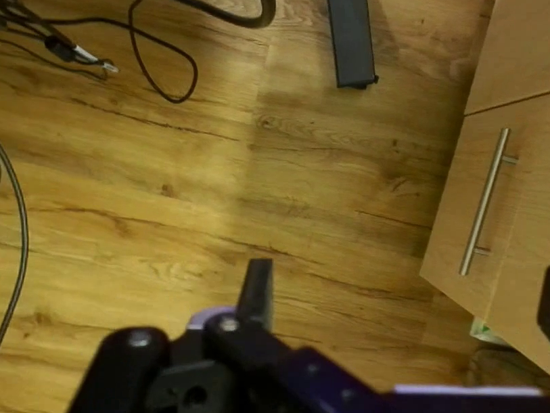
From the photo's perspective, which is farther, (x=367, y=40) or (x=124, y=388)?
(x=367, y=40)

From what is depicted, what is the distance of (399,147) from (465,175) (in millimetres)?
203

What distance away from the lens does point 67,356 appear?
1.008m

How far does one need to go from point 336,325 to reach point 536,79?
0.597 m

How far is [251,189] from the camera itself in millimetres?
979

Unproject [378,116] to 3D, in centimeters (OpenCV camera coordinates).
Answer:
(20.5, -17.8, 96.9)

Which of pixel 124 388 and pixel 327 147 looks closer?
pixel 124 388

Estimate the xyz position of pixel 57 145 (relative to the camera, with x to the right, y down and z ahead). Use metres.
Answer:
(-0.401, -0.113, 0.972)

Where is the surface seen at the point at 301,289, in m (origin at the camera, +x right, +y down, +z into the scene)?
(0.054, 0.168, 0.997)

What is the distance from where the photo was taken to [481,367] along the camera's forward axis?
990mm

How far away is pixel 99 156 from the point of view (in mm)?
974

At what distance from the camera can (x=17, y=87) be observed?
3.158 feet

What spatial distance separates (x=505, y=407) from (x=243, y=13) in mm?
959

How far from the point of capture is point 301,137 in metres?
0.971

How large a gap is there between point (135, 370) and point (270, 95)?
90.0cm

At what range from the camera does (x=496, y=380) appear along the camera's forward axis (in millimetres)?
937

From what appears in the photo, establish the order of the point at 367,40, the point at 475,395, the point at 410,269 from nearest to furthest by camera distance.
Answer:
the point at 475,395 → the point at 367,40 → the point at 410,269

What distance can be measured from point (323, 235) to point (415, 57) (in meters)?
0.393

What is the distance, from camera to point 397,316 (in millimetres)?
1004

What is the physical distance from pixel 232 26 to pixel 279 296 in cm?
52.7

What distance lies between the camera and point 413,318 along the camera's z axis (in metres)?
1.005

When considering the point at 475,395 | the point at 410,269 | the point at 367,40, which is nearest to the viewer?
the point at 475,395
